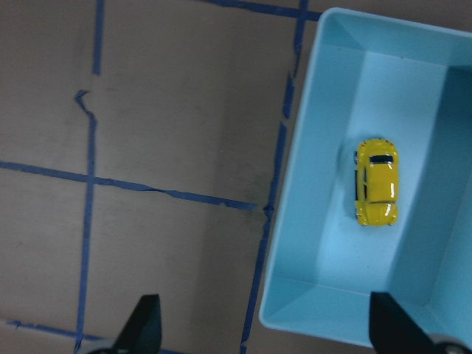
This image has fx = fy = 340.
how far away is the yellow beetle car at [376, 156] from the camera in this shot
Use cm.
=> around 38.4 centimetres
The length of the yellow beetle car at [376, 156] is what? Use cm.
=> around 10.1 centimetres
